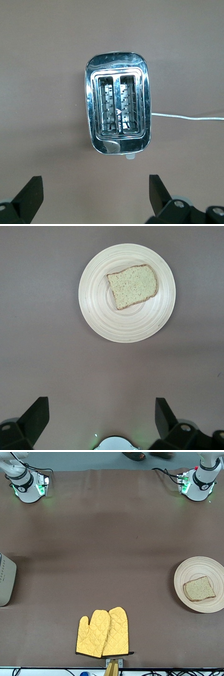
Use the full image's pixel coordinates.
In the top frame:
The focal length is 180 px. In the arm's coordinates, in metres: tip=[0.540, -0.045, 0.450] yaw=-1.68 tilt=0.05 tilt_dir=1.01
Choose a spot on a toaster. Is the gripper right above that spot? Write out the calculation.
Toaster: at (117, 108)
Spot straight below the gripper: (108, 125)
Error right in the image ≈ 0.024 m
Error up in the image ≈ 0.044 m
Image right, in the arm's axes = (cos(yaw), sin(yaw)) = (cos(-1.68), sin(-1.68)) = (-0.109, -0.994)
Image up, in the arm's axes = (-sin(yaw), cos(yaw)) = (0.994, -0.109)
Move = error right × image right + error up × image up = 0.024 × (-0.109, -0.994) + 0.044 × (0.994, -0.109) = (0.041, -0.029) m
New position = tip + move = (0.540, -0.045) + (0.041, -0.029) = (0.581, -0.074) m
Distance to move = √(0.041² + (-0.029)²) = 0.050 m
Lined up (within 0.02 m)? 0.050 ≥ 0.02, so no
